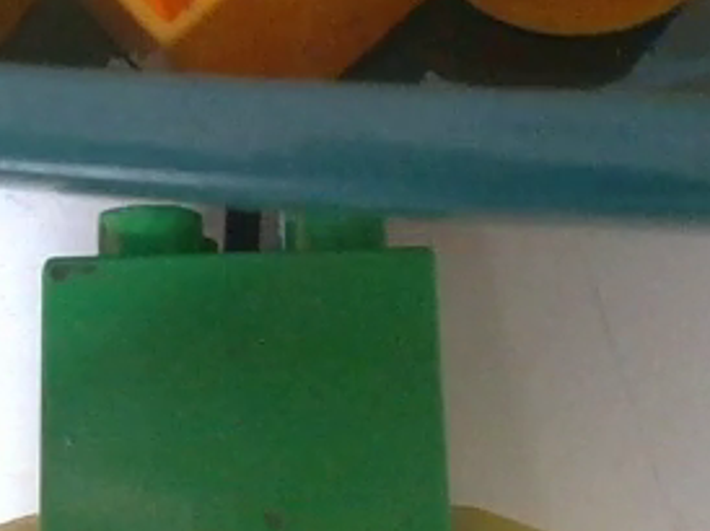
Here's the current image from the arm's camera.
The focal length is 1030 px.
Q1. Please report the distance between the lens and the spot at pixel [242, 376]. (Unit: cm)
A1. around 7.7 cm

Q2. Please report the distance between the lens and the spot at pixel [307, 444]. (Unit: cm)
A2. around 7.6 cm

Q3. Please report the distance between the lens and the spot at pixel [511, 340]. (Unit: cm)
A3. around 11.4 cm

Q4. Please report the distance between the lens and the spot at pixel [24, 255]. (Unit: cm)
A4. around 11.6 cm

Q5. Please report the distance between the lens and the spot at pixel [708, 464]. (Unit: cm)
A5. around 11.2 cm

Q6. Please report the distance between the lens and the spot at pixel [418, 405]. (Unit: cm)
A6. around 7.7 cm

